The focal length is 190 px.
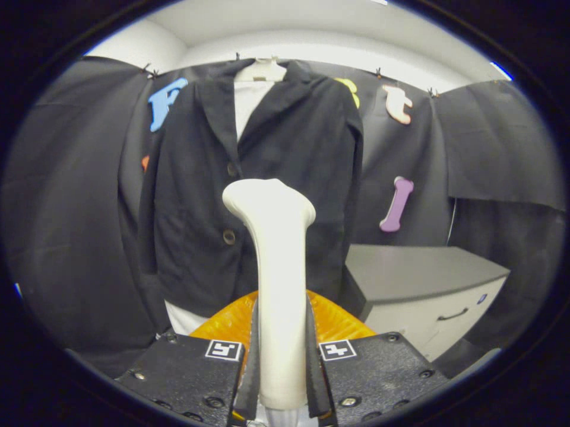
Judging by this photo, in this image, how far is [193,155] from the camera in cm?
30.1

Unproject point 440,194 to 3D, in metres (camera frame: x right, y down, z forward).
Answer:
(0.782, -0.123, 0.748)

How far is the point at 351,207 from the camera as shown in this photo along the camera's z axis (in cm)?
33.7

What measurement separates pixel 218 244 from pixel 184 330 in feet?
0.818

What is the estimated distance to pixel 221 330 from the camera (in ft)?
0.267

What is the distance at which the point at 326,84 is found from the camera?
32.1 cm

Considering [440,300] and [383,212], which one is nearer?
[440,300]

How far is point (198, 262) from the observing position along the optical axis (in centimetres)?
29.7

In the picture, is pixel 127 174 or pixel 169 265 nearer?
pixel 169 265

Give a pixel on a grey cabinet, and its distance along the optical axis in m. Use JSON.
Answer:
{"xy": [423, 267], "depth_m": 0.374}

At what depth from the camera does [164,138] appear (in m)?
0.297

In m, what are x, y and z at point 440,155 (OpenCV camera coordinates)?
(0.807, -0.358, 0.724)

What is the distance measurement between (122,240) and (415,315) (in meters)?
1.167

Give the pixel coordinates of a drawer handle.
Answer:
(452,315)

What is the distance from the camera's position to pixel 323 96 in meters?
0.312

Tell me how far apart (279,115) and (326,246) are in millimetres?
265

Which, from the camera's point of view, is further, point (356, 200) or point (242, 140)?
point (356, 200)

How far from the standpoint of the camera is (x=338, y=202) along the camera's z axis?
30.8cm

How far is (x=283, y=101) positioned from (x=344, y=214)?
256 mm
